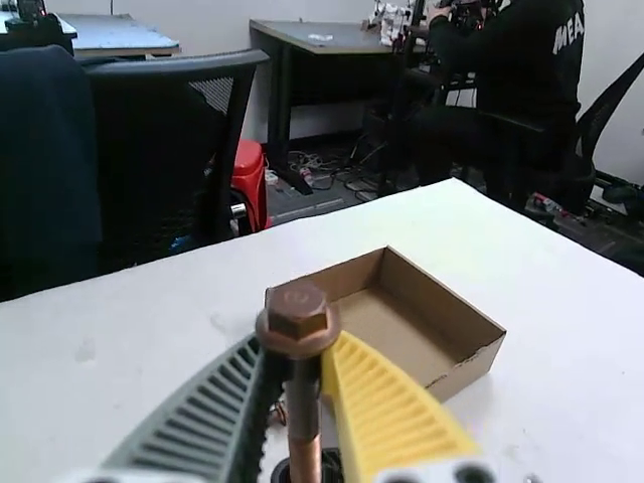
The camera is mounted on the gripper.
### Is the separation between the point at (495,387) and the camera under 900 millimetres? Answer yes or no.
Yes.

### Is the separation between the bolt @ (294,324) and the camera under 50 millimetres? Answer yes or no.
No.

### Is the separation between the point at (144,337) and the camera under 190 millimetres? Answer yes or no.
No.

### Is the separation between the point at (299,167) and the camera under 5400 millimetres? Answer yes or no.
Yes.

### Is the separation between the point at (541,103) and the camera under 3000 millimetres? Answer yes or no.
Yes.

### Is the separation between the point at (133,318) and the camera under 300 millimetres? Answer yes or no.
No.

